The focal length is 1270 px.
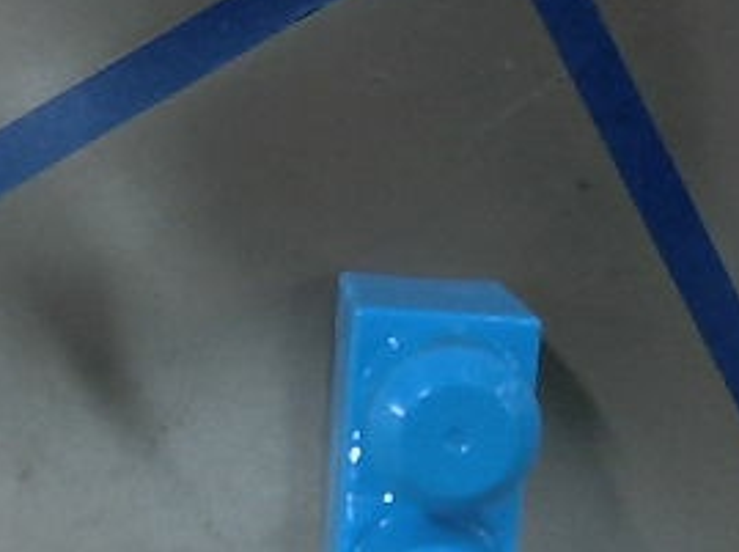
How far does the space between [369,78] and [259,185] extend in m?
0.025

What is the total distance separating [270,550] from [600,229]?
0.080 m

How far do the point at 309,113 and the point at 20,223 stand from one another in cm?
5.0

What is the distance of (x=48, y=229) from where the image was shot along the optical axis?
20.8cm

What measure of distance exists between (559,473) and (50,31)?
11.3cm

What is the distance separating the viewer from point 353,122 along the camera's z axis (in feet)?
0.688

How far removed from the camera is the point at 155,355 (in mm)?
213

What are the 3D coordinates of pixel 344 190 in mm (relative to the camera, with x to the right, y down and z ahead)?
(-4, -14, 211)

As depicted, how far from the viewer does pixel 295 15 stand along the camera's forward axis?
0.677 ft

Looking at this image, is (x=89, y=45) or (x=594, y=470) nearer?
(x=89, y=45)

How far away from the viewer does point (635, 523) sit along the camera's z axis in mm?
227

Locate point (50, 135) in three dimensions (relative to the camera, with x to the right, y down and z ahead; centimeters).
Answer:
(-5.1, -2.2, 20.6)

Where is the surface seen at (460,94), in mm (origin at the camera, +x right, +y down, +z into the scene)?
(15, -29, 210)

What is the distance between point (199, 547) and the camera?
0.220m

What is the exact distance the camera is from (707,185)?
217 mm

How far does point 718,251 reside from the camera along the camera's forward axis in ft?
0.720

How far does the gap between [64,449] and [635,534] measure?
0.102 meters

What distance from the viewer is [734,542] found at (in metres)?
0.230

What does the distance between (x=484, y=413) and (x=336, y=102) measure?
0.058m
